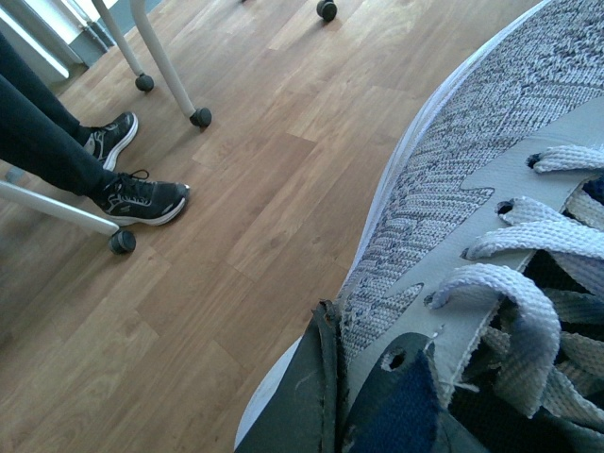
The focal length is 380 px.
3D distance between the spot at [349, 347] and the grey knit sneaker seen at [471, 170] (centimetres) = 6
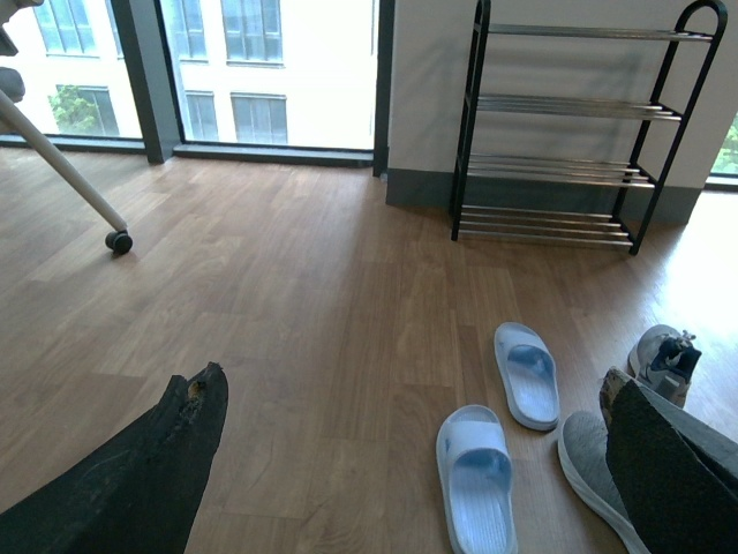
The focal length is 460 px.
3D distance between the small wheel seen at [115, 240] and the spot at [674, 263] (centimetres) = 143
